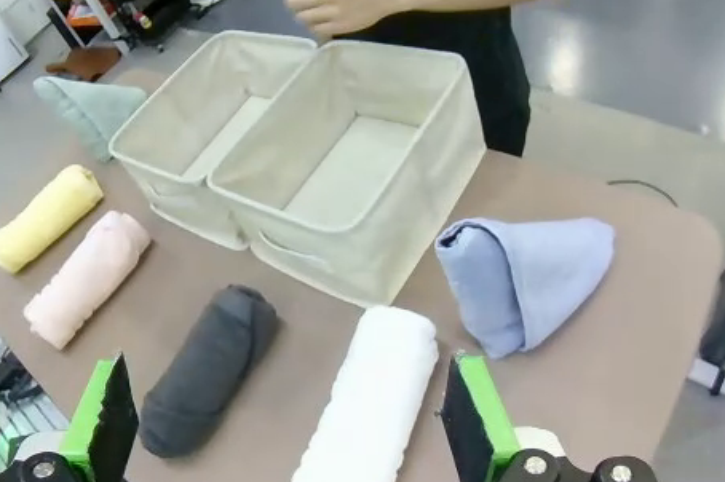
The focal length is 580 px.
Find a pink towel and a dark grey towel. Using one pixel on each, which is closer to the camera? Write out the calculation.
Pink towel: pixel (114, 243), depth ≈ 79.4 cm
Dark grey towel: pixel (229, 342), depth ≈ 61.4 cm
Compare the depths: 61.4 < 79.4
Answer: dark grey towel
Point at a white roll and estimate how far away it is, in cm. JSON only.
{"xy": [345, 478], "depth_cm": 46.7}
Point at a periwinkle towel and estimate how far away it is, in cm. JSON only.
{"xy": [519, 278], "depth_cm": 46.7}
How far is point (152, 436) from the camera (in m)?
0.576
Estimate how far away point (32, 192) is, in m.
1.081
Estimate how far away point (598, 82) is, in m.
1.879
